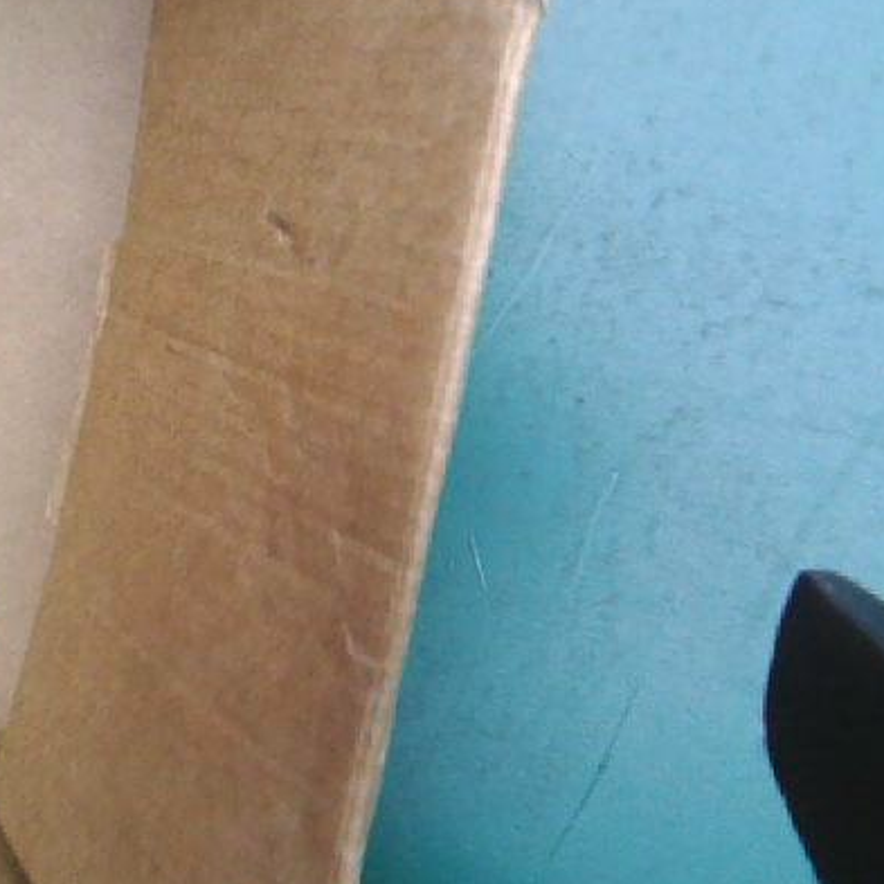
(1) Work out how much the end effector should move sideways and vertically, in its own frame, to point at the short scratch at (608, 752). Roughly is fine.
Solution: 5 centimetres right; 10 centimetres down
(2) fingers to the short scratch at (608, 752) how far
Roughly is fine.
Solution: 15 centimetres
